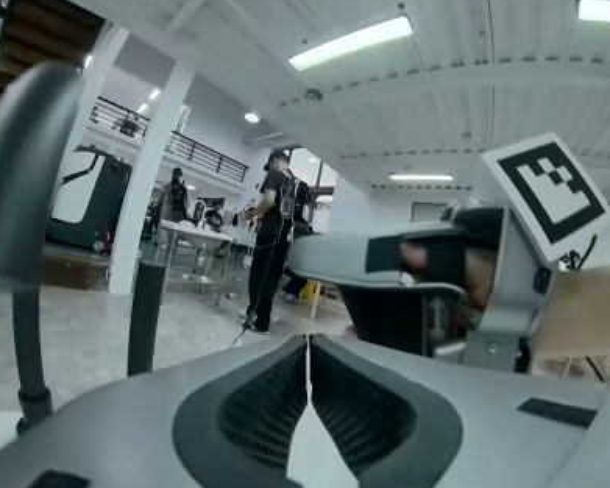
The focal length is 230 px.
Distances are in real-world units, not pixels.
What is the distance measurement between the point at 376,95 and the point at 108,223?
3.322 metres

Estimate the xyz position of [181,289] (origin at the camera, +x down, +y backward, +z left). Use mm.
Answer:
(589, -2764, 1541)

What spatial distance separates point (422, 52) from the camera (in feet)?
5.620

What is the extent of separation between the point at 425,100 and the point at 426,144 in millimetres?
1130

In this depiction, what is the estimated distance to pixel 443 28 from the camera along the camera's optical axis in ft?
4.524

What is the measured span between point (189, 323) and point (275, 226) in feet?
3.695

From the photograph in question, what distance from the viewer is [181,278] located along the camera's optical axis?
93.91 inches

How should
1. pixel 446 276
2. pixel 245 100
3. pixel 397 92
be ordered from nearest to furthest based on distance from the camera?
pixel 446 276, pixel 397 92, pixel 245 100

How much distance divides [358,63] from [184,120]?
7.166 m

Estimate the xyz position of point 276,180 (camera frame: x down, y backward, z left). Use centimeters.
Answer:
(-57.0, -203.8, 25.3)

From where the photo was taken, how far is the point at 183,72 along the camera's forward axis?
2050 millimetres

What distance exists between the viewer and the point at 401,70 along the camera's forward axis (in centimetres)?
204.0

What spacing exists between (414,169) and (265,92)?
9.893ft

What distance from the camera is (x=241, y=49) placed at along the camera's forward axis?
2.133m

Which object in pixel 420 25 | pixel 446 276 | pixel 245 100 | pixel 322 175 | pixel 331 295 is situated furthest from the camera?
pixel 322 175

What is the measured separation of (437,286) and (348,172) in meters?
4.950

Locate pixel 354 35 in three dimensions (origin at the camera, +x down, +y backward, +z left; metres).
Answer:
(-1.664, -1.444, -0.404)

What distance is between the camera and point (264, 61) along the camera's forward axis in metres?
2.309

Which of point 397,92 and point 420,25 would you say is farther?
point 397,92

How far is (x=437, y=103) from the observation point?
93.77 inches

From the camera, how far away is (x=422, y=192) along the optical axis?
4.648m

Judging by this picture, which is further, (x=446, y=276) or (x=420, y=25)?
(x=420, y=25)

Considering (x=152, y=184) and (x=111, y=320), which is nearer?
(x=111, y=320)
